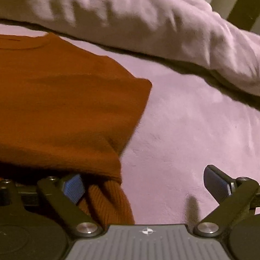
1. I want to know how far the bed located at [117, 10] is from the camera. In cm, please. Just the number.
33.1
2. depth of the sweater located at [29, 87]
In cm, please. Just the number.
16.9
3. Does the spot at pixel [26, 105] fall at a range of less than 10 cm from the camera? (Y/N)
N
4. Quick check: how far is the sweater located at [29, 87] from the bed located at [117, 10] in cm? Just the number.
25.1
5. Could you tell me how far apart the spot at pixel [211, 59] and the spot at pixel [16, 155] really are in cm? Just the number.
38.8
